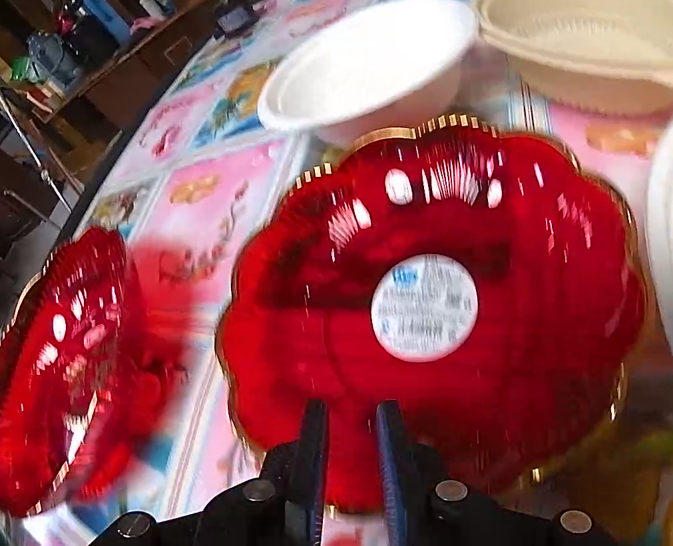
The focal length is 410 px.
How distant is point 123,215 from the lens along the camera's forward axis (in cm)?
34.5

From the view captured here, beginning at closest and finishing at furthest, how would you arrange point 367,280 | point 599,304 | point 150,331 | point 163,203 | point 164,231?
point 599,304
point 367,280
point 150,331
point 164,231
point 163,203

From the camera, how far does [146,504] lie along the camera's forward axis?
16.9 cm

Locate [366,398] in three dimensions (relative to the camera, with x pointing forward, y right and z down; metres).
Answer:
(0.150, 0.011, 0.048)

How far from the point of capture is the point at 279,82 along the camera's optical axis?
237 mm

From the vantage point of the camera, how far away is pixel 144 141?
1.408 ft

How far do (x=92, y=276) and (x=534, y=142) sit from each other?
280 millimetres

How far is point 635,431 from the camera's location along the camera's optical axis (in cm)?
10.1

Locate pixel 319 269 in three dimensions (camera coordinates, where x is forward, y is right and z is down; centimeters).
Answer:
(18.3, -0.7, -0.2)

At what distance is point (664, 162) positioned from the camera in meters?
0.09

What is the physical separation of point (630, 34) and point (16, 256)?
14.381 ft

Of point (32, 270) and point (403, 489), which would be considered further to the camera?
point (32, 270)

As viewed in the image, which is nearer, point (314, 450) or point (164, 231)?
point (314, 450)

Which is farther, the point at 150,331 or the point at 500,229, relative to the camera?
the point at 150,331

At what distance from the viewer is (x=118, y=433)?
0.590ft

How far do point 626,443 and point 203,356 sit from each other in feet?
0.64

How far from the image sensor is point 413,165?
17.1cm

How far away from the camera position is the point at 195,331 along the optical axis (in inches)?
8.50

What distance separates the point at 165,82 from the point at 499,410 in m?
0.63

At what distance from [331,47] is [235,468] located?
0.25 meters

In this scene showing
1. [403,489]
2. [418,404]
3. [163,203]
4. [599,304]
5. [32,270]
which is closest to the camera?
[403,489]

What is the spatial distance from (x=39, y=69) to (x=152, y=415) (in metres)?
1.93

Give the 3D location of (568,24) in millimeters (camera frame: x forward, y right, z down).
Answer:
(202, 151, -168)
